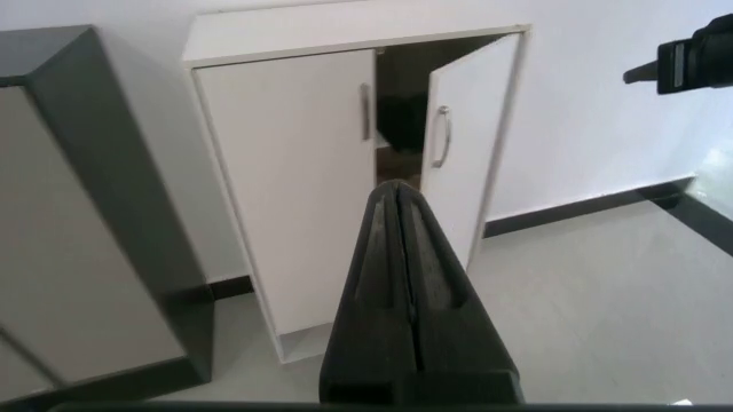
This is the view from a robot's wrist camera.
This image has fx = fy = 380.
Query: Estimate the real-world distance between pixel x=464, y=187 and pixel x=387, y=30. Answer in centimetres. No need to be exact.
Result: 31
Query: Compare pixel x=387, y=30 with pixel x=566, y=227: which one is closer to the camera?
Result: pixel x=387, y=30
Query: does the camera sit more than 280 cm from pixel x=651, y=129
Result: No.
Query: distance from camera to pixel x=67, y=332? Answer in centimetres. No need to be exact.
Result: 68
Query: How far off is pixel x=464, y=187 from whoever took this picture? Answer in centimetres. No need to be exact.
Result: 71
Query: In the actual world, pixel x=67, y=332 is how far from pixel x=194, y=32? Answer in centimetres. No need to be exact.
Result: 58
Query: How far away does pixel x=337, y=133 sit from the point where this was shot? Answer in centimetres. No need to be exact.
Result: 58
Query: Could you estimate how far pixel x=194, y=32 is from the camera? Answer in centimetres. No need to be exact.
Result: 57
